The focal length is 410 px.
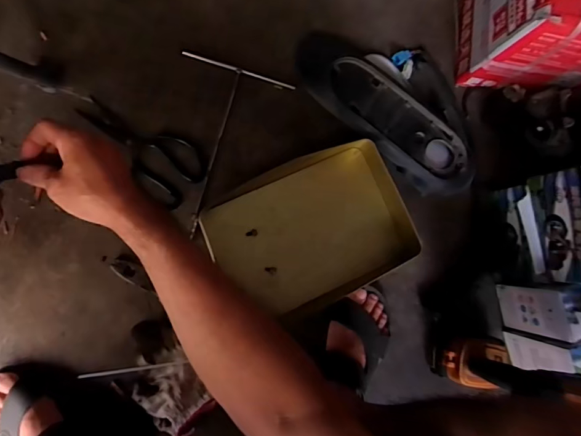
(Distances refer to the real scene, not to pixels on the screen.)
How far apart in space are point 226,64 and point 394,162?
33.0 centimetres

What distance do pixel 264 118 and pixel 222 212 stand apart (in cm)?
17.3

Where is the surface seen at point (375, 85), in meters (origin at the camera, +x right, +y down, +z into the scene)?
(0.142, -0.224, 0.710)

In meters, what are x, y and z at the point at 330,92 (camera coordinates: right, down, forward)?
(0.067, -0.211, 0.702)

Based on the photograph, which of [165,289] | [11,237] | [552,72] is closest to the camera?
[165,289]

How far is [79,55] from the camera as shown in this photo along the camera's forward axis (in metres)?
0.664

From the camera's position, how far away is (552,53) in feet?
2.160

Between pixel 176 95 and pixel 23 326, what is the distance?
1.429 ft

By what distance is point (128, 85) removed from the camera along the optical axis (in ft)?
2.214

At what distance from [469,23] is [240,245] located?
57.6 cm

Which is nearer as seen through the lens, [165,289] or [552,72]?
[165,289]

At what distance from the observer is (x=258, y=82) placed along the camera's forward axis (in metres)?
0.703

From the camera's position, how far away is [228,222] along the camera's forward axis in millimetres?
679

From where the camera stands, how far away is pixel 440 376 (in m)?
0.697

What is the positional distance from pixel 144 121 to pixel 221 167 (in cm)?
14.5

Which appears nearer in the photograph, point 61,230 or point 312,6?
point 61,230

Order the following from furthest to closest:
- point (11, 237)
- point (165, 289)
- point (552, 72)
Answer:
point (552, 72)
point (11, 237)
point (165, 289)

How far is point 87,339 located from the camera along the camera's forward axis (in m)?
0.637

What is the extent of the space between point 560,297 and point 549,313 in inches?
1.71

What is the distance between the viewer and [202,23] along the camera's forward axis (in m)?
0.692

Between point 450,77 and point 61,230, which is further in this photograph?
point 450,77

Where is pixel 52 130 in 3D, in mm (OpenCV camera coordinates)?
(-226, -83, 384)

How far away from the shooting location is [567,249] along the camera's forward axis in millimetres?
626
